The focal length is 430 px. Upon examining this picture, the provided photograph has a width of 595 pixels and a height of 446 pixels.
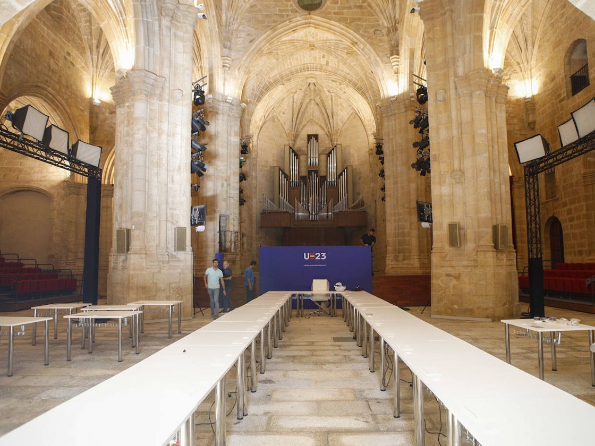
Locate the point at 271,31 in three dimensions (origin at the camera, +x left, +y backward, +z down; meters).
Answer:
(0.99, -16.36, -7.24)

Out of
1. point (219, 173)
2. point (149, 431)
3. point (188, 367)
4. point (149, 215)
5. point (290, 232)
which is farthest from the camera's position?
point (290, 232)

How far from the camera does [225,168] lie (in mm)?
15506

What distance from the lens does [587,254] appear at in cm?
1292

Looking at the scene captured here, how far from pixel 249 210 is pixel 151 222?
1311cm

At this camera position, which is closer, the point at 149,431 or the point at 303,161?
the point at 149,431

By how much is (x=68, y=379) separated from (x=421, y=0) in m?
9.94

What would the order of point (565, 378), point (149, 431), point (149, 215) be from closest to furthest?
point (149, 431), point (565, 378), point (149, 215)

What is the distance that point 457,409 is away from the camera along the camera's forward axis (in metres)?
1.81

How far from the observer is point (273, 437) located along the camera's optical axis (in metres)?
3.01

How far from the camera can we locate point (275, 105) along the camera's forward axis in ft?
77.2

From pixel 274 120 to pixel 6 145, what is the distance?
17.9 metres

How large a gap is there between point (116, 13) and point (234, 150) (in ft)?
23.1

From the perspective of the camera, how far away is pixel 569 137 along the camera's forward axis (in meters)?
8.03

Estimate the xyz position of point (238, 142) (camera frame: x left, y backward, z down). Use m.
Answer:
(2.27, -16.62, -3.10)

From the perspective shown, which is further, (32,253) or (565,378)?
(32,253)

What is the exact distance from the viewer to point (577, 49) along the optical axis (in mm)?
13901

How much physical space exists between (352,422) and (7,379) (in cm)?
368

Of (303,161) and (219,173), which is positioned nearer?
(219,173)

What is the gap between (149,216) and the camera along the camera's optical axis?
8.92 meters

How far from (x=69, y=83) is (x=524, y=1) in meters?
13.8

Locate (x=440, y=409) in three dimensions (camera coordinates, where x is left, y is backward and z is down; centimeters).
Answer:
(-99, -301, 129)

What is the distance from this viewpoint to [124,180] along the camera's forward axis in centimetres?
897
